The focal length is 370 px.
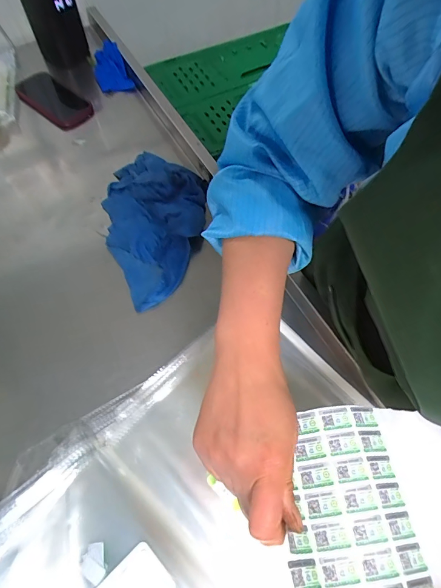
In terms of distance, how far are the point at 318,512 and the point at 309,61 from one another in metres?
0.32

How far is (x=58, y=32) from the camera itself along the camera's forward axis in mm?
750

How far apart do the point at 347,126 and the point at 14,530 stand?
1.670 ft

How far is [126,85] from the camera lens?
30.93 inches

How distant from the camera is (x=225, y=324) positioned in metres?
0.30

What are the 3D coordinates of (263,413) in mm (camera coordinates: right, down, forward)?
(31, 85, 264)

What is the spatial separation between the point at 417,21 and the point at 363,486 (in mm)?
300

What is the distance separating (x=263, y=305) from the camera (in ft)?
1.01

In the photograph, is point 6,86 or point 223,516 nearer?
point 223,516

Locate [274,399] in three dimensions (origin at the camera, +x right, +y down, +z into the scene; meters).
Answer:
(0.040, 0.077, 0.269)

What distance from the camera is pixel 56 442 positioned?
460 mm

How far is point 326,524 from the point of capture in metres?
0.27

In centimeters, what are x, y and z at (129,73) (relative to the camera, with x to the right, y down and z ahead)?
(-19.5, -47.6, 79.4)

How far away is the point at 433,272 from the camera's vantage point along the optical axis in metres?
0.21

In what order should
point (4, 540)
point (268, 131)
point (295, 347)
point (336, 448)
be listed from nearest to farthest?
point (336, 448) < point (268, 131) < point (4, 540) < point (295, 347)

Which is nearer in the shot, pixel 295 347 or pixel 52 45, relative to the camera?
pixel 295 347

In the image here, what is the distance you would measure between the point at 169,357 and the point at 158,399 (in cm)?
6.2

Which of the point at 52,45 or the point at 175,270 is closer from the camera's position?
the point at 175,270

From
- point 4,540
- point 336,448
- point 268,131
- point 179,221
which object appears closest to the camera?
point 336,448

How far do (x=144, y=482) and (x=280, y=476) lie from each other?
25.4cm

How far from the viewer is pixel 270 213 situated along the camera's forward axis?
1.081 feet

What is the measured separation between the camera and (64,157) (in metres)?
0.95

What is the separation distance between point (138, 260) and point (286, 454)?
0.38m
